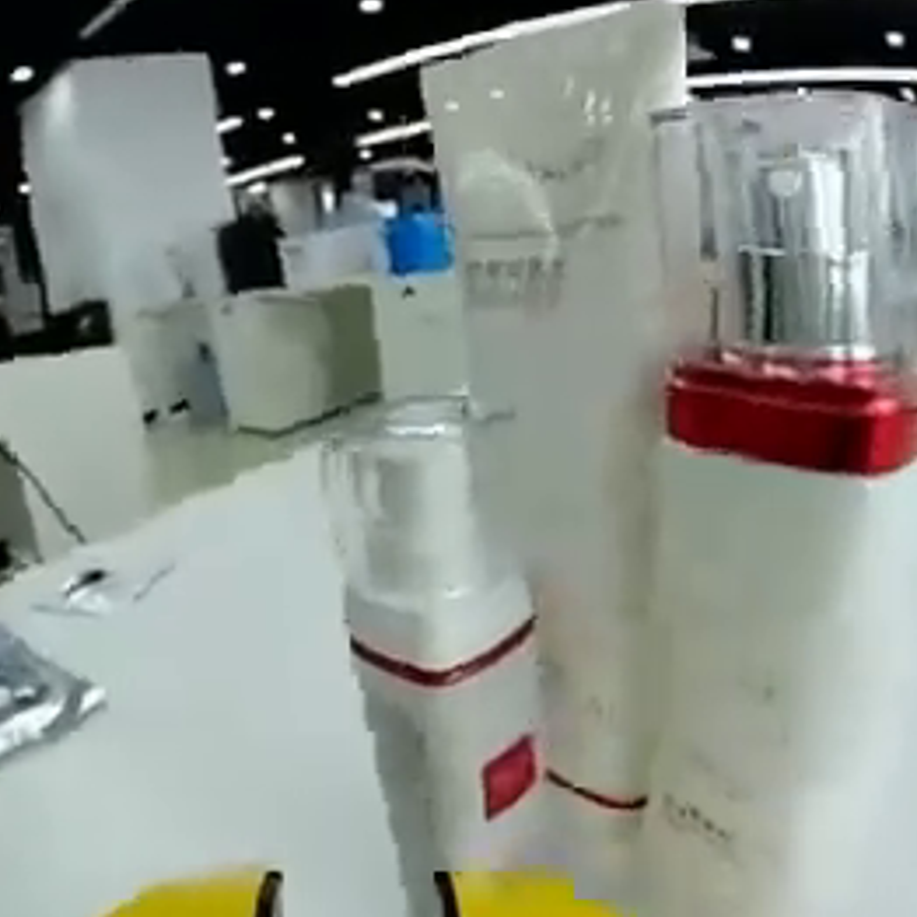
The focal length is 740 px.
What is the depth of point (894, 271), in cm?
7.2
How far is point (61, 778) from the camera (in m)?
0.24
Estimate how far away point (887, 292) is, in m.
0.07
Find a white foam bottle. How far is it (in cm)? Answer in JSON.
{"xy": [439, 614], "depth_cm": 11.9}
